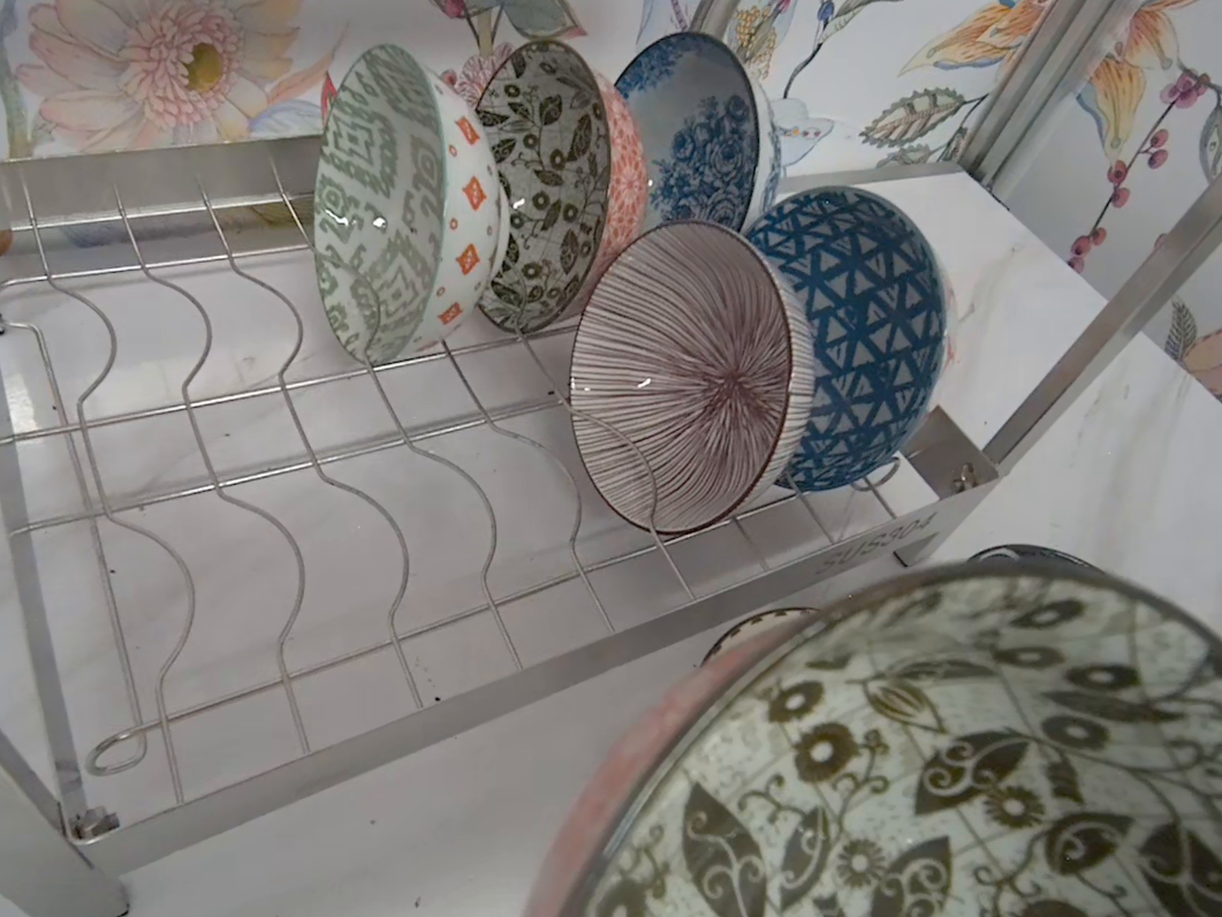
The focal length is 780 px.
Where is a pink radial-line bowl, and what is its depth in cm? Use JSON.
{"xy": [683, 381], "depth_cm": 34.4}
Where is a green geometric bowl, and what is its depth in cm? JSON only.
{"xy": [387, 211], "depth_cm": 37.8}
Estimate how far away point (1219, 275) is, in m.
0.576
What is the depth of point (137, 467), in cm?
33.6
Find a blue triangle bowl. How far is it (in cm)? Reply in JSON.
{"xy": [852, 343], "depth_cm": 31.3}
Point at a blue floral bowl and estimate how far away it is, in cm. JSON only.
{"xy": [705, 131], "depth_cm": 41.0}
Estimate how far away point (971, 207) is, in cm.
61.0
